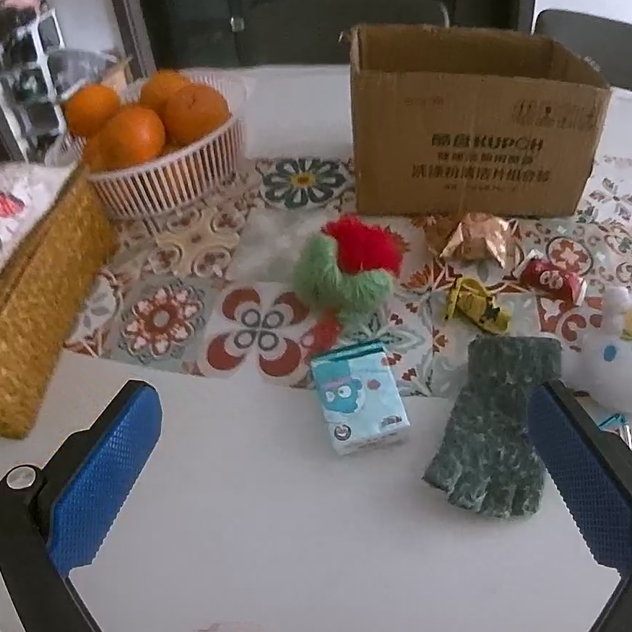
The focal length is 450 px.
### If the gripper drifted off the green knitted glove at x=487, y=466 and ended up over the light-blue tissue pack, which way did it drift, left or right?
Left.

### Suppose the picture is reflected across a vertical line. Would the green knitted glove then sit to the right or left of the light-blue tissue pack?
Left.

